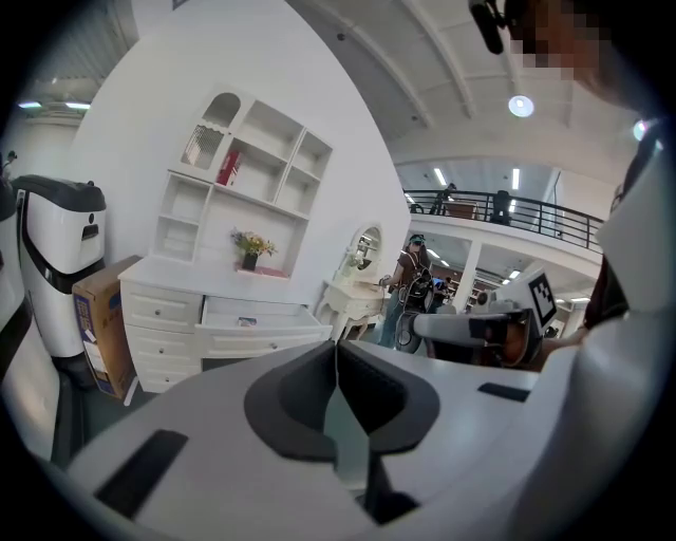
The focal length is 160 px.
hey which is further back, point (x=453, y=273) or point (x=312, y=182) point (x=453, y=273)
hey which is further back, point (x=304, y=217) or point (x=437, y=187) point (x=437, y=187)
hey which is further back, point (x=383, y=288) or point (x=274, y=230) point (x=383, y=288)
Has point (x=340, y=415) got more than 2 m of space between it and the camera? no
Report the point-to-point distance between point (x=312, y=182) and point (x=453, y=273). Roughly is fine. 6.0 m
